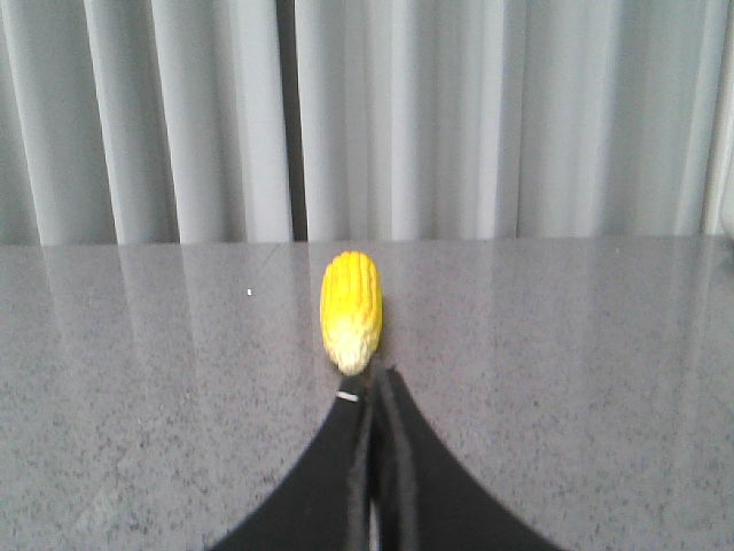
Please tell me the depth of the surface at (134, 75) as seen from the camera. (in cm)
72.6 centimetres.
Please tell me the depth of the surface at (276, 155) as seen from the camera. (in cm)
73.6 centimetres.
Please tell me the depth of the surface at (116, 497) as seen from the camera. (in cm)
27.9 centimetres.
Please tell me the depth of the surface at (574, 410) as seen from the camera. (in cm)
34.2 centimetres.
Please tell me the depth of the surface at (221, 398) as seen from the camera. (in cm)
36.7 centimetres.
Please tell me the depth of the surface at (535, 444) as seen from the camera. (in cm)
31.0 centimetres.
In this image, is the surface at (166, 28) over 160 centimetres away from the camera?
No.
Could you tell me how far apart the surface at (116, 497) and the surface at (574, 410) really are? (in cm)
25.7 centimetres.
